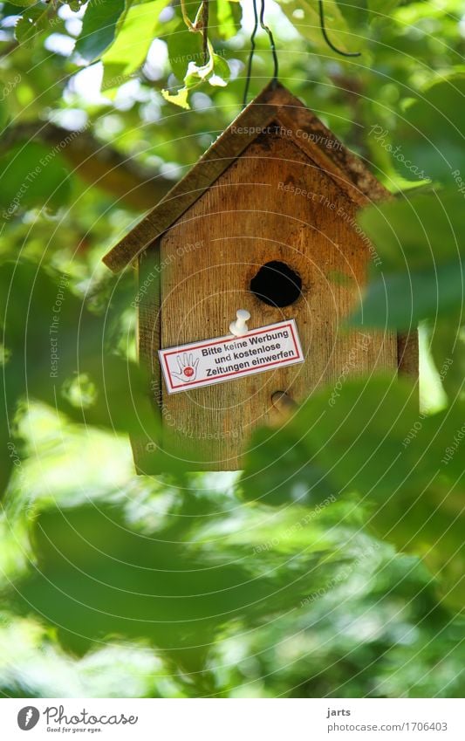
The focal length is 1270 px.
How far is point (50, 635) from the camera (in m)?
0.889
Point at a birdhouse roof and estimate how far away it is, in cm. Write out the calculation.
Position in the image: (231, 148)
Edges: (103, 258), (331, 133)
Size in pixels = √((331 - 103)² + (258 - 133)²) = 260 px
Physical size ≈ 15.5 cm
Distance from the camera = focal length · physical size / size in pixels = 1270 · 15.5 / 260 = 75.7 cm
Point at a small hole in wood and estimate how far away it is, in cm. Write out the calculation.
Position in the image: (276, 284)
Edges: (251, 279), (301, 289)
Size in pixels = √((301 - 251)² + (289 - 279)²) = 51 px
Physical size ≈ 3.4 cm
Distance from the camera = focal length · physical size / size in pixels = 1270 · 3.4 / 51 = 84.7 cm
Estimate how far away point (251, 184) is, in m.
0.784
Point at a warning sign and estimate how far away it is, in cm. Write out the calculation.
Position in the image: (230, 356)
Edges: (164, 372), (298, 340)
Size in pixels = √((298 - 164)² + (372 - 340)²) = 138 px
Physical size ≈ 8.6 cm
Distance from the camera = focal length · physical size / size in pixels = 1270 · 8.6 / 138 = 79.1 cm
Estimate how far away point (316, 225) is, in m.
0.788
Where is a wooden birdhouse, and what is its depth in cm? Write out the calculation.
Position in the image: (258, 270)
Edges: (198, 466), (305, 107)
Size in pixels = √((305 - 198)² + (466 - 107)²) = 375 px
Physical size ≈ 23.4 cm
Distance from the camera = focal length · physical size / size in pixels = 1270 · 23.4 / 375 = 79.2 cm
